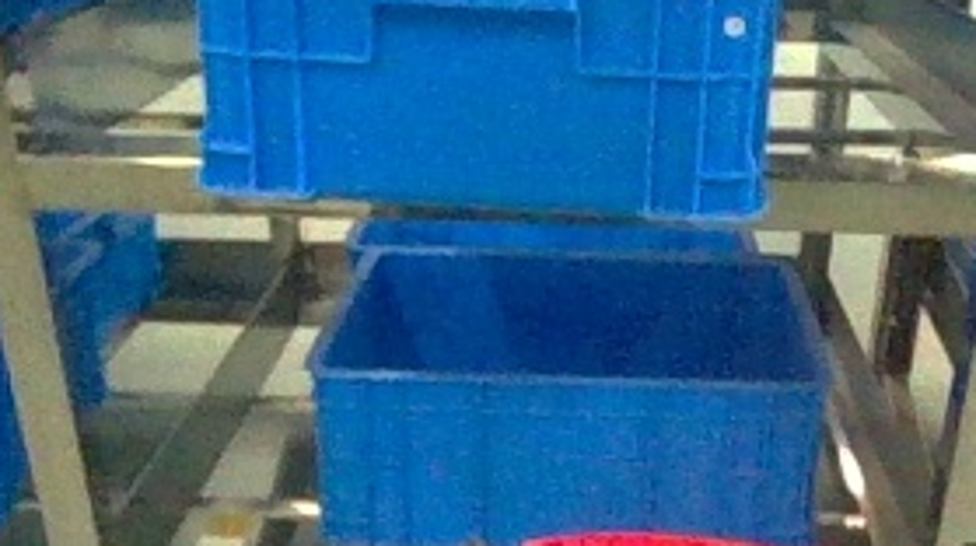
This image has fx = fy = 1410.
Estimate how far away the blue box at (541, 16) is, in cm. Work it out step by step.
Physical span ≈ 30.3 cm
Endpoints: (196, 3), (773, 26)
Span in the image = √((773 - 196)² + (26 - 3)²) = 577 px
Depth = focal length × physical span / span in the image = 1410 × 30.3 / 577 = 74.0 cm
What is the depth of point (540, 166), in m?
0.761
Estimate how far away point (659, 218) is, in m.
0.774
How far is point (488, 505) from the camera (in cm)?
116.5
